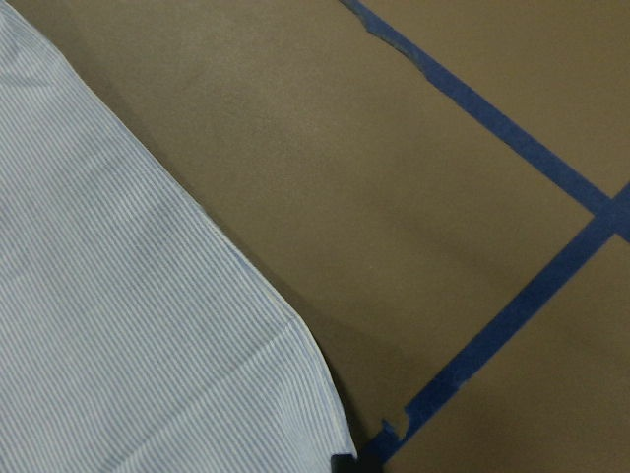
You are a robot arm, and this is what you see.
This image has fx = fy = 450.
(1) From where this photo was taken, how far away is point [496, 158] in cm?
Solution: 20.3
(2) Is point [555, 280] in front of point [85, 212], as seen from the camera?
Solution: yes
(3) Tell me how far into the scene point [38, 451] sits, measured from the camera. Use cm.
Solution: 20.5
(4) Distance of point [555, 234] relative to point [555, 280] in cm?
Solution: 2.0
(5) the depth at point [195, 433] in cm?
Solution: 19.2
